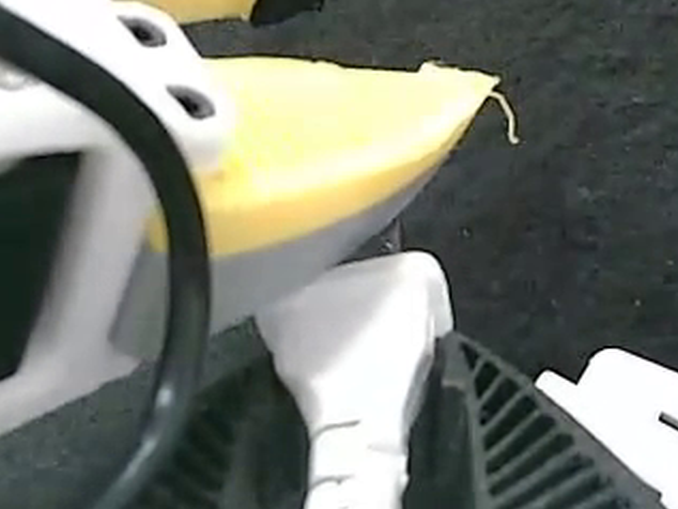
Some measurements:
From where the picture was taken, the point at (112,13) is about 97 millimetres away.
A straight line from the point at (112,13) to the white plug at pixel (364,405) would be 50 millimetres long.
From the point at (48,60) to the point at (589,490) it is 65 millimetres.
The distance between the camera and the point at (48,60) comes out to 83 millimetres.
As the crow flies, the point at (7,353) to the point at (659,400) is 113 millimetres.
